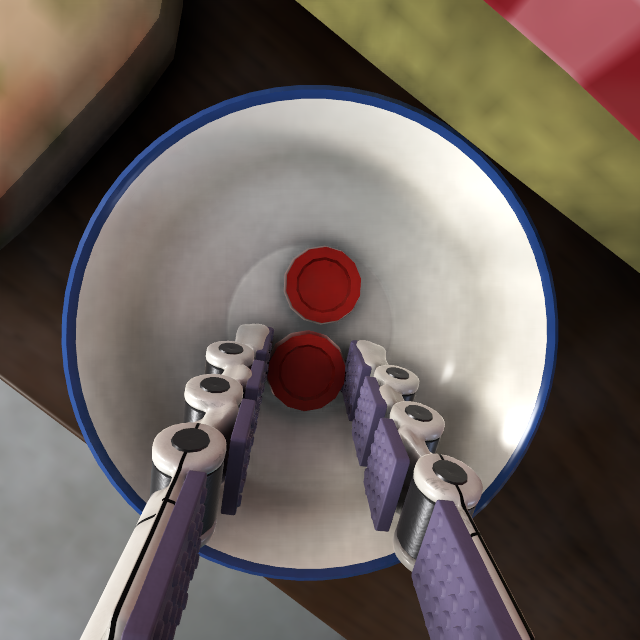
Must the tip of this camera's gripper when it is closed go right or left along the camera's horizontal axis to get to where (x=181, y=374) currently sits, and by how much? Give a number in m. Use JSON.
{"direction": "left", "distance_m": 0.049}

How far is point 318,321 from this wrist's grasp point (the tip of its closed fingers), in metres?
0.029

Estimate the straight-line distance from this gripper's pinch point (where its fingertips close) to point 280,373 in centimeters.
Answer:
1.8

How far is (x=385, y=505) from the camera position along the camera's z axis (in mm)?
102

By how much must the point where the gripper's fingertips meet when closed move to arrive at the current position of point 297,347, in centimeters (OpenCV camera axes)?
(-0.5, -1.1, 1.4)

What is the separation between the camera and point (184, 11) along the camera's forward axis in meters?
0.170

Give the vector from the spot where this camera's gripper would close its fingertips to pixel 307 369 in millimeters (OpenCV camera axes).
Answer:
(-1, -3, 15)

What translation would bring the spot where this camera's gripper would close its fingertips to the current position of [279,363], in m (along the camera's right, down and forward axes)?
(-0.012, -0.005, 0.013)

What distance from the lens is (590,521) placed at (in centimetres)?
20.2

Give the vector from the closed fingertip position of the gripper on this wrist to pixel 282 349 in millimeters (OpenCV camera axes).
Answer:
(-10, -11, 12)

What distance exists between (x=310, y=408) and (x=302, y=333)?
0.096ft

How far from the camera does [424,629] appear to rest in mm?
198

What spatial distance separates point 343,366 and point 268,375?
29mm

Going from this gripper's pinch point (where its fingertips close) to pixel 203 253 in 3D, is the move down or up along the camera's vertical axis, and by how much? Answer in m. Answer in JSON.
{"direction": "up", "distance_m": 0.047}

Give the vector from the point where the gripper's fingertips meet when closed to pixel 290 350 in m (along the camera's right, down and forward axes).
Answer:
(-0.007, -0.010, 0.013)

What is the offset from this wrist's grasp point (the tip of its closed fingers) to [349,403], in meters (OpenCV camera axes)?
(0.014, 0.008, 0.001)

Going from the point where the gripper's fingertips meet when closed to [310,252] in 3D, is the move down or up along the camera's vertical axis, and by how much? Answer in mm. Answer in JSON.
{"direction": "up", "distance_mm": 48}

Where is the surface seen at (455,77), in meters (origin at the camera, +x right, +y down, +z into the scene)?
(0.035, -0.063, 0.110)

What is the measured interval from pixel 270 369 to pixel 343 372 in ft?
0.092

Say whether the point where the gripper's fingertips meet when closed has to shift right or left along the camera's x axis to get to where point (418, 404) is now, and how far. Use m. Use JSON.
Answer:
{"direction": "right", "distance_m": 0.032}
